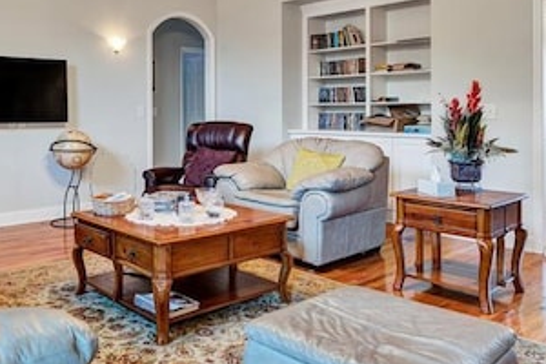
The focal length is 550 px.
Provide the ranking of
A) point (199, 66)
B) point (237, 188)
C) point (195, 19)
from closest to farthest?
point (237, 188) → point (195, 19) → point (199, 66)

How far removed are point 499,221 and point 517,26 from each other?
1989 mm

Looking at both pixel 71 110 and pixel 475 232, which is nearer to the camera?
pixel 475 232

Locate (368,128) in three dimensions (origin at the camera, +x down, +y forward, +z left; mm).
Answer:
(-589, 5951, -969)

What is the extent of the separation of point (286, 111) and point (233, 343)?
12.9 feet

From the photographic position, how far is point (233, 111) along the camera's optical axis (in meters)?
6.76

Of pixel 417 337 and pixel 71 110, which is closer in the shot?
pixel 417 337

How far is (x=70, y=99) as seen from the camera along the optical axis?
17.9 feet

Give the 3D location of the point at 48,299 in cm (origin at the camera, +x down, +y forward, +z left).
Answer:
(70, 325, 135)

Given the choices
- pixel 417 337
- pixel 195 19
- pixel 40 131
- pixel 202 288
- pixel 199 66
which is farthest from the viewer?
pixel 199 66

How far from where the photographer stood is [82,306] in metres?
3.17

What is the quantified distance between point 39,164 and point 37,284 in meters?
2.16

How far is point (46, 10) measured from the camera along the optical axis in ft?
16.9

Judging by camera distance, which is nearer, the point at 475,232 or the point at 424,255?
the point at 475,232

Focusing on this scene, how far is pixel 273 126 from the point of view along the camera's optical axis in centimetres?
639

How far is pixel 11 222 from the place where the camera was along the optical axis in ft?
16.8

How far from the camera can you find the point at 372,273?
3.99 meters

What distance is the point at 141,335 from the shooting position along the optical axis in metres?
2.80

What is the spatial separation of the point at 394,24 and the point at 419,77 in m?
0.65

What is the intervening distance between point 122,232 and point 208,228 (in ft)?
1.45

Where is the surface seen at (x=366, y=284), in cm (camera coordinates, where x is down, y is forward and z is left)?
(64, 375, -57)

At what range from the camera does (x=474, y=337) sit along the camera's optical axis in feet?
6.06

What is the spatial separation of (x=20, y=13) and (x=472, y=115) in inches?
162
